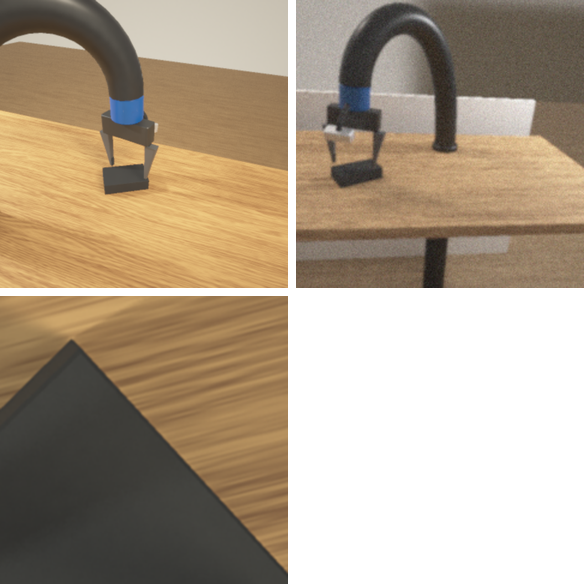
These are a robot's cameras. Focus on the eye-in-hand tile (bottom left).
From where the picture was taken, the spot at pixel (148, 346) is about 5.3 inches away.
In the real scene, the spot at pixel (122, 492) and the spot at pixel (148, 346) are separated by 1.7 inches, point to point.
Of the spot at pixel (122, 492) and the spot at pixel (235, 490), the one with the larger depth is the spot at pixel (235, 490).
